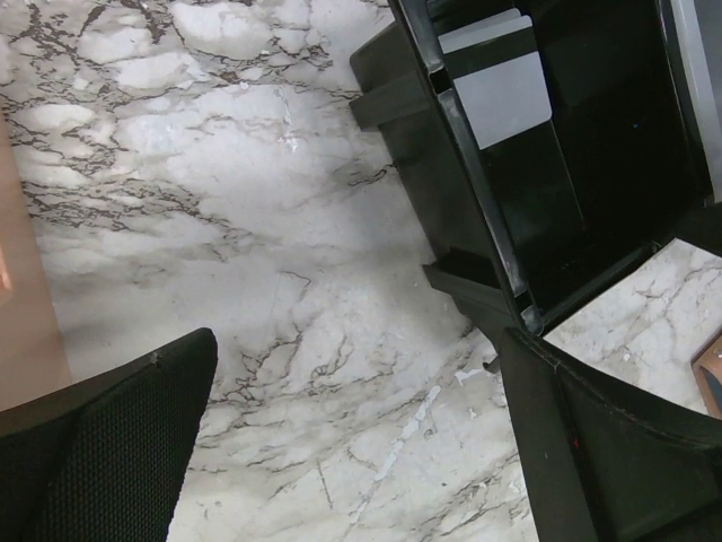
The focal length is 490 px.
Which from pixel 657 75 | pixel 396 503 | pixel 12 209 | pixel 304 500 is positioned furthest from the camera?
pixel 396 503

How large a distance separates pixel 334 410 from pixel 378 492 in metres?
0.060

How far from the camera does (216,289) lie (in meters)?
0.228

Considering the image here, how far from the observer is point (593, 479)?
8.5 cm

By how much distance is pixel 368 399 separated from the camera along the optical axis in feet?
0.864

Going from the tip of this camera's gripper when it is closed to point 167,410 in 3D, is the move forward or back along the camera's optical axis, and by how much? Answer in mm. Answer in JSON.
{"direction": "back", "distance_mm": 34}

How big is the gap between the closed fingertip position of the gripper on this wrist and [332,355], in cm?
10.7

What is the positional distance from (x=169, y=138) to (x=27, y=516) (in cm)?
17.2

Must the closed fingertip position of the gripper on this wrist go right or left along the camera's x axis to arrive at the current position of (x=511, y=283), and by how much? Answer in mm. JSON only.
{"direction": "right", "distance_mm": 60}

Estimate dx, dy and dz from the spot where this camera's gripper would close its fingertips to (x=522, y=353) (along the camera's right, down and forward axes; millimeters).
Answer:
(43, 1, -24)

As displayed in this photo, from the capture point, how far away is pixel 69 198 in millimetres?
203

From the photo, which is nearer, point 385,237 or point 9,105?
point 9,105

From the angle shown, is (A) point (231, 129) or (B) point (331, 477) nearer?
(A) point (231, 129)

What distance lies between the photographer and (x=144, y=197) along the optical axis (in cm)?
21.2

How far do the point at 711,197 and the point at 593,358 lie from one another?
13.8cm

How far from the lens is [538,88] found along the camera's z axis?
26.0cm

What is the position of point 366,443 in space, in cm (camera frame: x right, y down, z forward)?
(0.3, 9.5, 26.7)

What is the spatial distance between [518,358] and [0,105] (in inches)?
8.11

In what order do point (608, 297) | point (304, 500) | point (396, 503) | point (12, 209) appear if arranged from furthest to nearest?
point (608, 297) → point (396, 503) → point (304, 500) → point (12, 209)

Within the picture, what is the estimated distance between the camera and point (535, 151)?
0.266 metres

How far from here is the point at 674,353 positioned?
1.135ft

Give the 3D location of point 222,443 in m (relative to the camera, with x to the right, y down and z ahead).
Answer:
(-0.067, 0.084, 0.239)

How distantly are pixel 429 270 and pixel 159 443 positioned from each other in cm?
17.2

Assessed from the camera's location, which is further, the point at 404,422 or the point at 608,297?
the point at 608,297

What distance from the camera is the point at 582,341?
312 mm

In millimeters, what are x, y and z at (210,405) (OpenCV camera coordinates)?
(-71, 64, 235)

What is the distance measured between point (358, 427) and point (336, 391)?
0.025 meters
